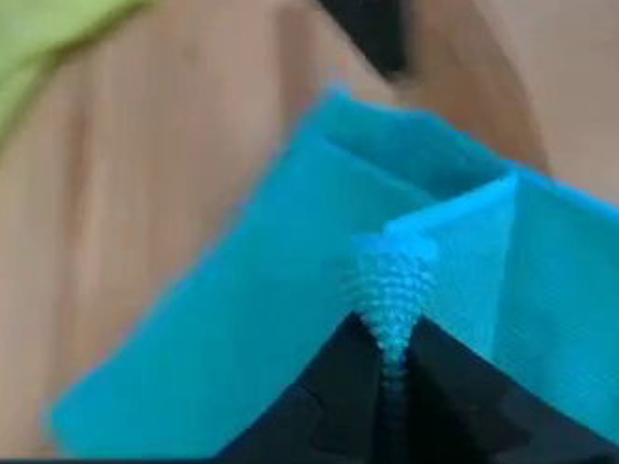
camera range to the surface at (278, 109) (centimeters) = 23.3
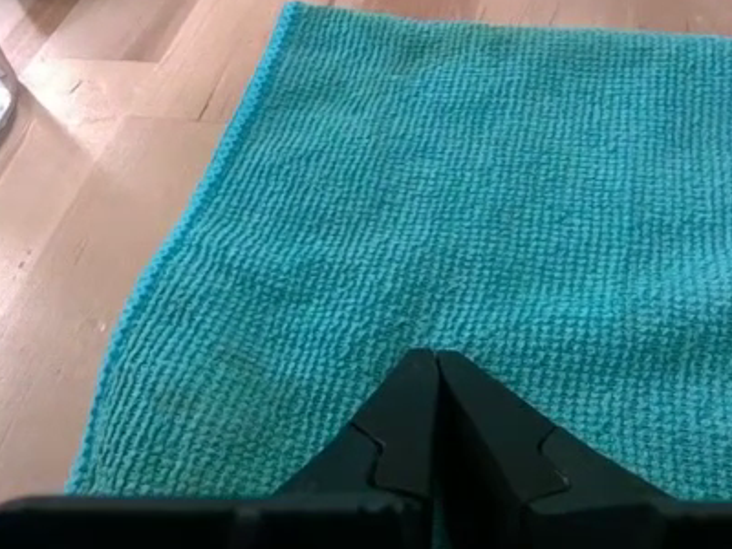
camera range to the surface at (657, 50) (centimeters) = 13.2
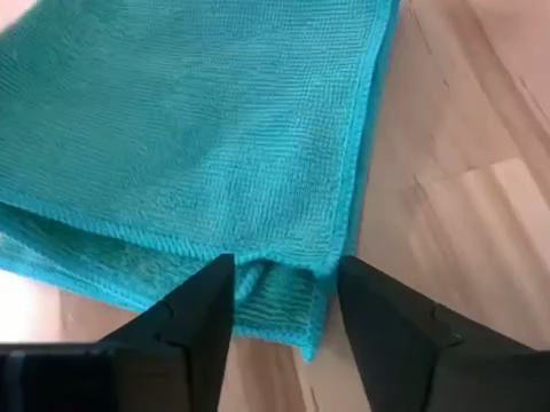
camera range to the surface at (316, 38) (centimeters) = 14.1
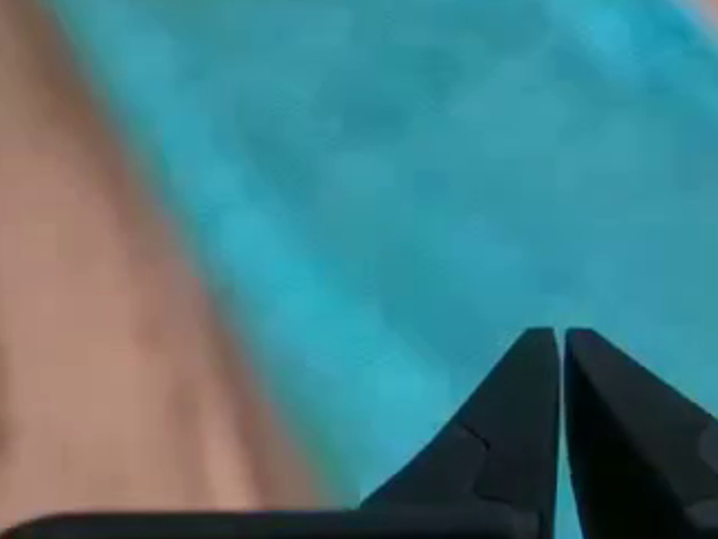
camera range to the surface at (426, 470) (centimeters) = 6.5
